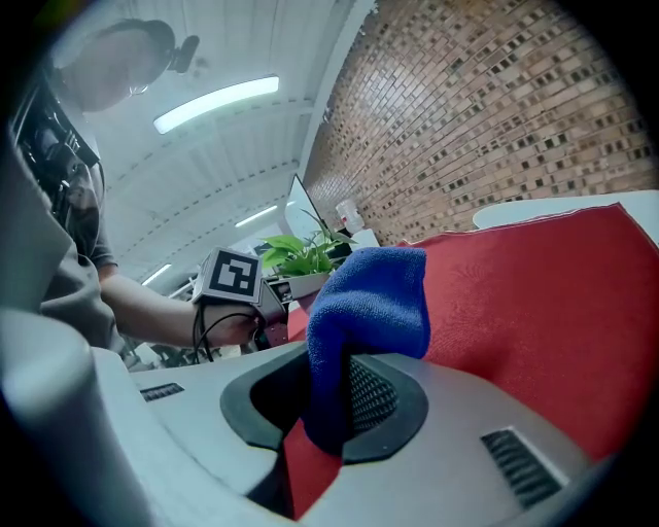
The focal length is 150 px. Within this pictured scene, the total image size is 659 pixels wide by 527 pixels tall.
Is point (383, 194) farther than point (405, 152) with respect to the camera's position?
Yes

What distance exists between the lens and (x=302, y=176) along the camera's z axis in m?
3.38

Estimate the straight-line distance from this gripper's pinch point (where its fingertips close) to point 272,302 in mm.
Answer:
111

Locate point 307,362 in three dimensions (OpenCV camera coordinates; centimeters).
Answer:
(-1.2, 6.3, 8.9)

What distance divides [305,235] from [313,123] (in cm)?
185.4

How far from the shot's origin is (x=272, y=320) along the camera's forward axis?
0.19 meters

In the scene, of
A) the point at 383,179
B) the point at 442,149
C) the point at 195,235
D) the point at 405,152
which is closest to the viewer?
the point at 442,149

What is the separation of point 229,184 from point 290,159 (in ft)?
5.02

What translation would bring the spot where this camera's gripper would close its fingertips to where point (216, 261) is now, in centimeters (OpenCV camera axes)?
(-13.0, -5.6, 6.3)

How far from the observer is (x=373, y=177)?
1.67 m

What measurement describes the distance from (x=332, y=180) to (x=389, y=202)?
4.082 feet

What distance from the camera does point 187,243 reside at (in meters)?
3.92

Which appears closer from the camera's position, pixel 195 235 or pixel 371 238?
pixel 371 238

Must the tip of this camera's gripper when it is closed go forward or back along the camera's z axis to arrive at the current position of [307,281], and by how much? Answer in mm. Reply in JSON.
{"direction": "forward", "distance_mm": 140}

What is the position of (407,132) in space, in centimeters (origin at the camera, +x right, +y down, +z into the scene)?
(70.2, -115.1, 101.9)

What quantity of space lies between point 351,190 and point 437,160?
133.6 cm

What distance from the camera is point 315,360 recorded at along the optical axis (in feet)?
0.29

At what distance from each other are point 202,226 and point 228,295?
16.299 feet

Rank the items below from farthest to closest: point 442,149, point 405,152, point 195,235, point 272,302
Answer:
point 195,235 > point 405,152 > point 442,149 > point 272,302

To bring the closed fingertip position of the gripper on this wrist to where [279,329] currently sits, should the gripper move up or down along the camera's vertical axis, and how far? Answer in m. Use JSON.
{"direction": "down", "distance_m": 0.043}

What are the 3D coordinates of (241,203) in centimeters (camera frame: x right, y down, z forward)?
(-235.8, -169.4, 383.6)

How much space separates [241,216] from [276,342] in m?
5.21

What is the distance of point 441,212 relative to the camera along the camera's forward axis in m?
1.17

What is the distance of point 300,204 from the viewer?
1875 mm

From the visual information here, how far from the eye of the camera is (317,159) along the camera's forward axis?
8.093 feet

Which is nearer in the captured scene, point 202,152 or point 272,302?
point 272,302

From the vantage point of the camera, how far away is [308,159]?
2726 mm
